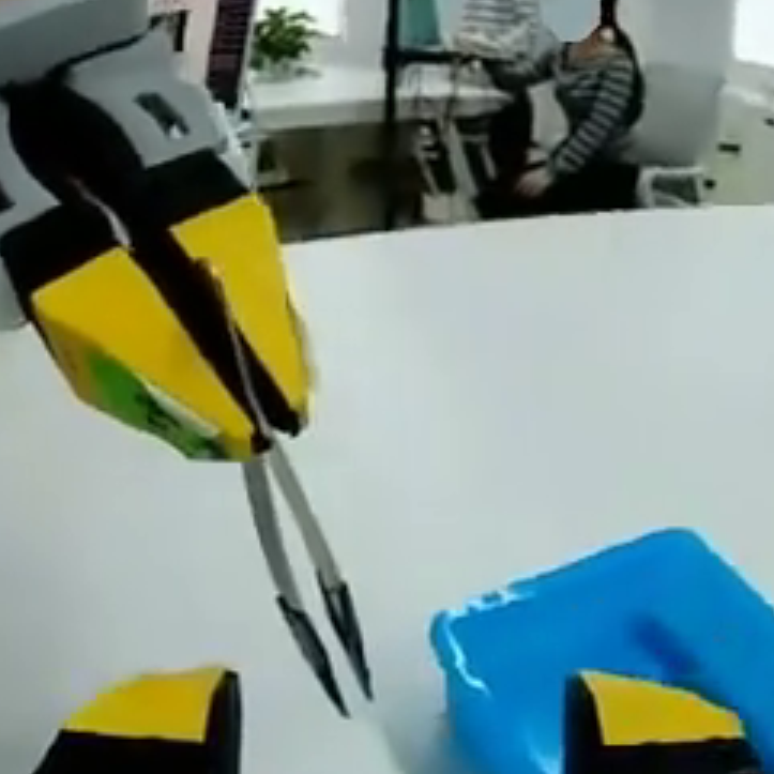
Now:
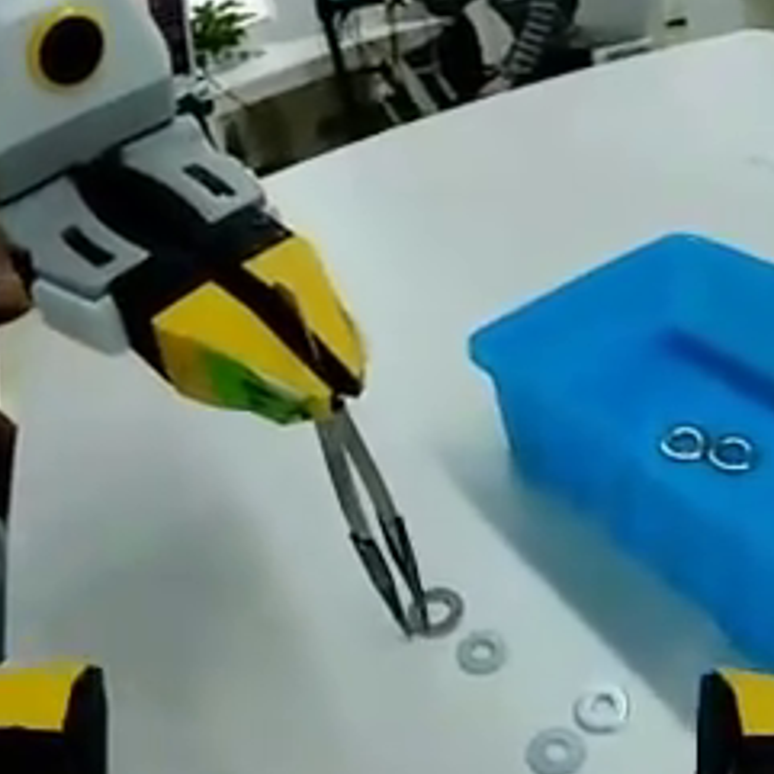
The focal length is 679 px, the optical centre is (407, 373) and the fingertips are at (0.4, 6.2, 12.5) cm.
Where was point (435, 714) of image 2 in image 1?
out of view
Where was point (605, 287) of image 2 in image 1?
[588, 582]
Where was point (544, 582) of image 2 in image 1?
out of view
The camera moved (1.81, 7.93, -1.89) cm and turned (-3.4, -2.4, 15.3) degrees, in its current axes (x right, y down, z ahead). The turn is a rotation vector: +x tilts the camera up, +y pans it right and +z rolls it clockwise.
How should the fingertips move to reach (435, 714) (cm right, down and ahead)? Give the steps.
Match in image 1: out of view, so can't triangulate
Depth by eye ≈ 18.4 cm
Right of the camera ≈ 0.8 cm
Down from the camera ≈ 10.1 cm
Offset = (right, down, depth) − fingertips = (0.8, 10.1, 18.4) − (0.4, 6.2, 12.5) = (0.4, 3.9, 5.9) cm
Between the fingers? no
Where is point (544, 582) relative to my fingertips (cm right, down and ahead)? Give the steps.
Match in image 1: out of view, so can't triangulate
Depth by eye ≈ 21.6 cm
Right of the camera ≈ 4.6 cm
Down from the camera ≈ 7.0 cm
Offset = (right, down, depth) − fingertips = (4.6, 7.0, 21.6) − (0.4, 6.2, 12.5) = (4.2, 0.8, 9.1) cm
Between the fingers? no
